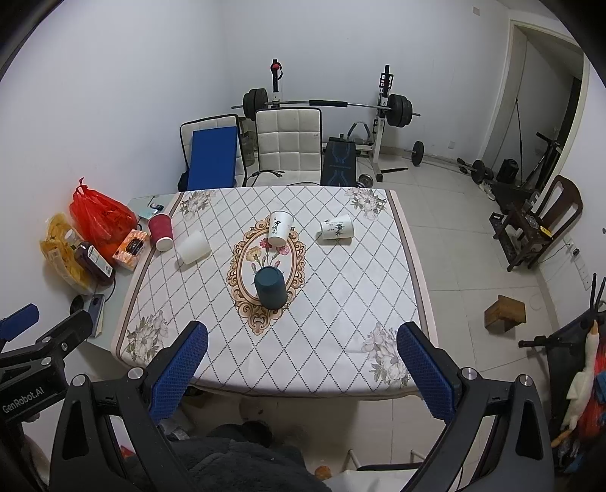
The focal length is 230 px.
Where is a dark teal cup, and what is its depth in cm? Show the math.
Pixel: (269, 286)
Opposite edges: (256, 292), (285, 283)
Apparent size = sqrt((285 - 256)**2 + (292 - 283)**2) = 30 px
Physical size ~ 6.7 cm
Depth = focal length * physical size / apparent size = 230 * 6.7 / 30 = 51.4 cm
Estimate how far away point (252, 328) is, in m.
0.531
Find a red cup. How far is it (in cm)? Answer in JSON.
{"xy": [161, 232], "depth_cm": 65.0}
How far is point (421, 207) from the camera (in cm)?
186.4
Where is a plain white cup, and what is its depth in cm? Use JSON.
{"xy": [194, 247], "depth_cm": 63.1}
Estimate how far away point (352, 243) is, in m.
0.679
